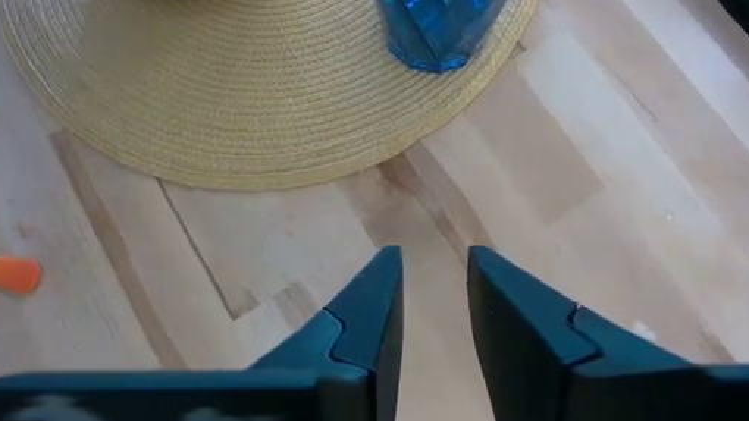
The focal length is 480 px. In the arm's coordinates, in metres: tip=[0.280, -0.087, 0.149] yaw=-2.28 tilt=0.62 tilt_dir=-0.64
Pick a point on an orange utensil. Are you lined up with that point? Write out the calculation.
Orange utensil: pixel (9, 273)
Where the gripper would land, going straight down: (434, 300)
Error right in the image ≈ -0.239 m
Error up in the image ≈ 0.013 m
Image right, in the arm's axes = (cos(yaw), sin(yaw)) = (cos(-2.28), sin(-2.28)) = (-0.651, -0.759)
Image up, in the arm's axes = (-sin(yaw), cos(yaw)) = (0.759, -0.651)
Move = error right × image right + error up × image up = -0.239 × (-0.651, -0.759) + 0.013 × (0.759, -0.651) = (0.165, 0.173) m
Target = tip + move = (0.280, -0.087) + (0.165, 0.173) = (0.445, 0.086) m
Length of the move = √(0.165² + 0.173²) = 0.239 m
Lined up (within 0.02 m)? 0.239 ≥ 0.02, so no
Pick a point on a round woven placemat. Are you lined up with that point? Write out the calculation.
Round woven placemat: pixel (237, 88)
Where the gripper would land, going straight down: (434, 300)
Error right in the image ≈ -0.119 m
Error up in the image ≈ 0.125 m
Image right, in the arm's axes = (cos(yaw), sin(yaw)) = (cos(-2.28), sin(-2.28)) = (-0.651, -0.759)
Image up, in the arm's axes = (-sin(yaw), cos(yaw)) = (0.759, -0.651)
Move = error right × image right + error up × image up = -0.119 × (-0.651, -0.759) + 0.125 × (0.759, -0.651) = (0.172, 0.009) m
Target = tip + move = (0.280, -0.087) + (0.172, 0.009) = (0.452, -0.078) m
Length of the move = √(0.172² + 0.009²) = 0.172 m
Lined up (within 0.02 m)? 0.172 ≥ 0.02, so no
